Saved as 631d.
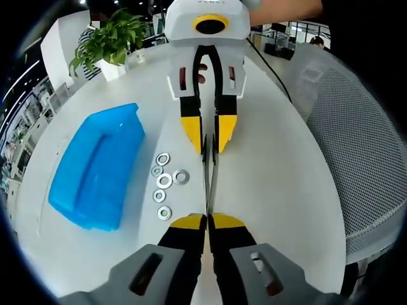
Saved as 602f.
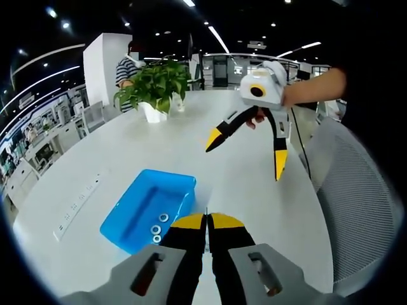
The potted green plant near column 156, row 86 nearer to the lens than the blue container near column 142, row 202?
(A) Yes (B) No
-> (B)
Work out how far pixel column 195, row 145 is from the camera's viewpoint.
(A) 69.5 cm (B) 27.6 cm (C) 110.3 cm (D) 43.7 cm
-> (D)
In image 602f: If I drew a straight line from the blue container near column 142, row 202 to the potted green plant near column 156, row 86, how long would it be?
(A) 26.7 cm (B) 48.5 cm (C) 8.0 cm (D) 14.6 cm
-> (B)
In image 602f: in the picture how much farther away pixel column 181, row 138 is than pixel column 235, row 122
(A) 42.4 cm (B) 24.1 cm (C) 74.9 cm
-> (B)
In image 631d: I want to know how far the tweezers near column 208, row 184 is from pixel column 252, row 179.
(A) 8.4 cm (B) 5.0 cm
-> (B)
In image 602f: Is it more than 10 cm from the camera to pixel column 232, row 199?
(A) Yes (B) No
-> (A)
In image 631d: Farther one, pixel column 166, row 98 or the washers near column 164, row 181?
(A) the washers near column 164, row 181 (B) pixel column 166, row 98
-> (B)
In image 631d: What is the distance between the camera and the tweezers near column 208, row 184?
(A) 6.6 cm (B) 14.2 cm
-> (B)
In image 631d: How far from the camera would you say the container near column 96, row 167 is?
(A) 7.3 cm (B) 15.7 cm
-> (B)
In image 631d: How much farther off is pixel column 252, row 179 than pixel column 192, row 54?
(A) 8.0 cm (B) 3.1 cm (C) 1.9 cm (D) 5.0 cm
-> (B)
